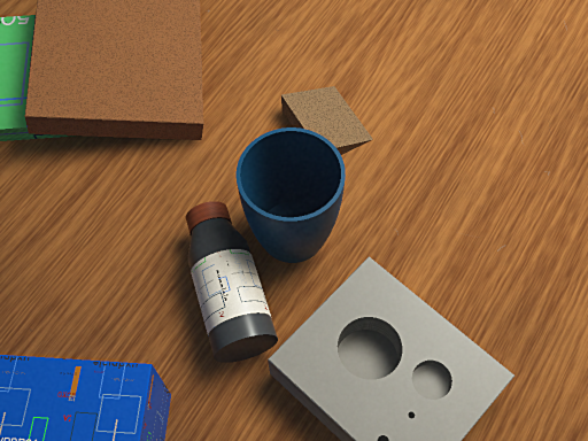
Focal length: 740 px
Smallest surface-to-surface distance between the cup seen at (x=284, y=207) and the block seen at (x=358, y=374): 0.029 m
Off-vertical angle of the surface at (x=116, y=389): 90°
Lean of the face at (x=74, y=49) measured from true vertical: 79°
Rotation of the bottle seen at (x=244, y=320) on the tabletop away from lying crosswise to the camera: 73°
